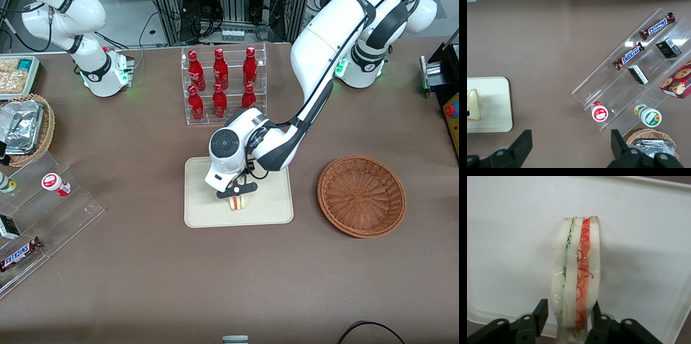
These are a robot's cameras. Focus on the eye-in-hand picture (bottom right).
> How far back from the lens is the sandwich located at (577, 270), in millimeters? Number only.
145
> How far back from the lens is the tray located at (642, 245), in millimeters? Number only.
195
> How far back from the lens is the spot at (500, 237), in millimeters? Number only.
207
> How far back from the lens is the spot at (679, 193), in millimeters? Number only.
173
